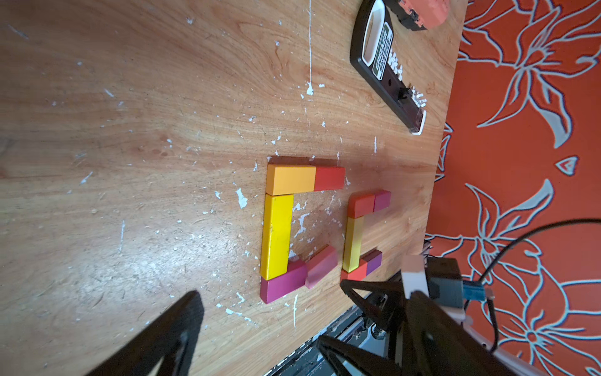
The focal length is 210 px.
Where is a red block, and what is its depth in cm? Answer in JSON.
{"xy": [328, 175], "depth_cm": 27.5}
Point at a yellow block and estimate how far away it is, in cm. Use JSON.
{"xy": [278, 204], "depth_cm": 22.8}
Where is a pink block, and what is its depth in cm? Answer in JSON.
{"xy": [324, 261], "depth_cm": 30.7}
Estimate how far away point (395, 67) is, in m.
0.338
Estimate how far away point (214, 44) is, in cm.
17.0
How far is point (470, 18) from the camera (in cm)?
61.3
